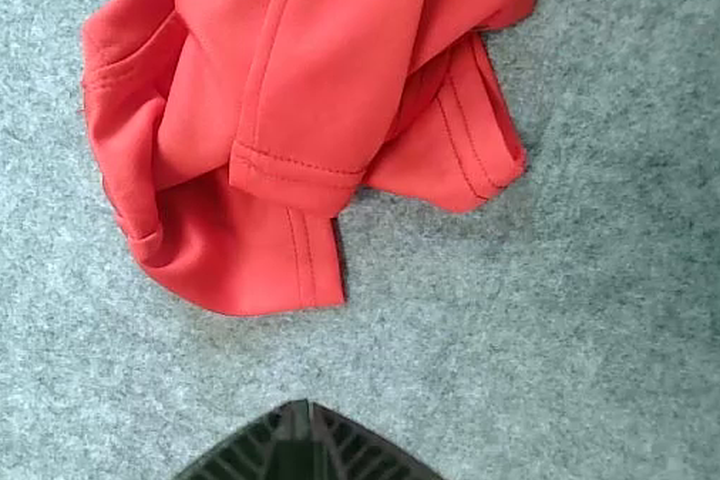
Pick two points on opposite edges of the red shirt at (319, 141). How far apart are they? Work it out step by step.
Actual size: about 15.2 cm
Opposite edges: (88, 141), (520, 141)
Size in the image = 520 - 88 = 432 px
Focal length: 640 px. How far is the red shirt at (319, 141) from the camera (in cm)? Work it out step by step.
Distance from the camera = focal length * actual size / size in the image = 640 * 15.2 / 432 = 22.5 cm
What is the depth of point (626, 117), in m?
0.236
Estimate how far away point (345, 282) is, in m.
0.262
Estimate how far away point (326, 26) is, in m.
0.198
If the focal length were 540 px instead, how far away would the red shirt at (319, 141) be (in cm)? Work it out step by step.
Distance from the camera = focal length * actual size / size in the image = 540 * 15.2 / 432 = 19.0 cm
